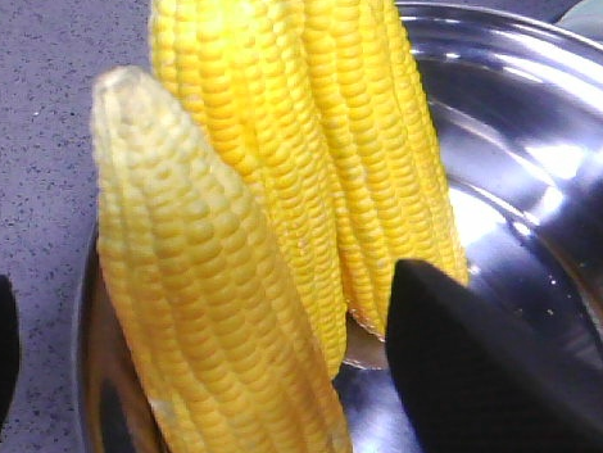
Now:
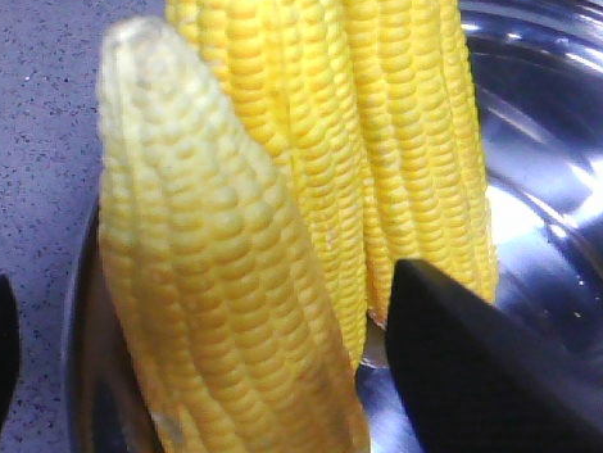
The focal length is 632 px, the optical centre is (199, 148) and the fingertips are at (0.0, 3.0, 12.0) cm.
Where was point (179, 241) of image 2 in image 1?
[162, 246]
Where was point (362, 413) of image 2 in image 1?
[336, 398]
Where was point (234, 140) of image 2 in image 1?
[204, 162]
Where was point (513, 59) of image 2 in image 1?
[461, 75]
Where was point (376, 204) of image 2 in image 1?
[348, 214]
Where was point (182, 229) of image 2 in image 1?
[163, 236]
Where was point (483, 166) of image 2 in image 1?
[442, 175]
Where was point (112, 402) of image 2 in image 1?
[116, 396]
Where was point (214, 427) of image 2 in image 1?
[201, 407]
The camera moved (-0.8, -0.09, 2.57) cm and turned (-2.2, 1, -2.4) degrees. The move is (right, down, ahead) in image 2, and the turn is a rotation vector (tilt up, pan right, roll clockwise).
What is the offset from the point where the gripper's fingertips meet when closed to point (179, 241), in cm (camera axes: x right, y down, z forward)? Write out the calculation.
In image 1: (162, 246)
Lens distortion: small
With the camera's turn undone = (162, 246) rotated by (2.2, -1, 2.4) degrees = (148, 220)
Disparity in x = 148 - 179 = -31 px
Pixels from centre = 148 - 199 = -51 px
Depth = (focal length × move right - pixels from centre × move ahead) / disparity = (632 × (-0.8) - (-51) × 2.57) / (-31) = (-505.6 - (-131.07)) / (-31) = -374.53 / (-31) = 12.1 cm
Right of the camera = (x - centre x) × depth / focal length = (179 - 199) × 12.1 / 632 = -0.4 cm
Down from the camera = (y - centre y) × depth / focal length = (241 - 148) × 12.1 / 632 = 1.8 cm
From the fingertips = (right, down, depth) - fingertips = (-0.4, 1.8, 12.1) - (0.0, 3.0, 12.0) = (-0.4, -1.2, 0.1) cm
Between the fingers? maybe
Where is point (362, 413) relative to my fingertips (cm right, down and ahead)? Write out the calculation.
In image 1: (336, 398)
Lens distortion: small
With the camera's turn undone = (336, 398) rotated by (2.2, -1, 2.4) degrees = (313, 375)
Disparity in x = 313 - 362 = -49 px
Pixels from centre = 313 - 199 = 114 px
Depth = (focal length × move right - pixels from centre × move ahead) / disparity = (632 × (-0.8) - 114 × 2.57) / (-49) = (-505.6 - 292.98) / (-49) = -798.58 / (-49) = 16.3 cm
Right of the camera = (x - centre x) × depth / focal length = (362 - 199) × 16.3 / 632 = 4.2 cm
Down from the camera = (y - centre y) × depth / focal length = (413 - 148) × 16.3 / 632 = 6.8 cm
From the fingertips = (right, down, depth) - fingertips = (4.2, 6.8, 16.3) - (0.0, 3.0, 12.0) = (4.2, 3.8, 4.3) cm
Between the fingers? no
